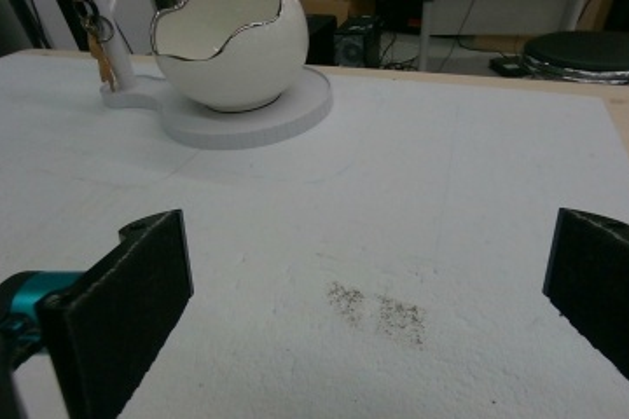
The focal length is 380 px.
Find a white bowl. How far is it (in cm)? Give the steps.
Pixel: (229, 44)
Edge pixels: (156, 55), (304, 55)
Span in pixels = 304 - 156 = 148 px
True span ≈ 11.9 cm
Distance = focal length * true span / span in pixels = 380 * 11.9 / 148 = 30.6 cm
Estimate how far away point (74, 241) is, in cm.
24.1
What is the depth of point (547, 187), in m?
0.256
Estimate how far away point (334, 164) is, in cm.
29.0
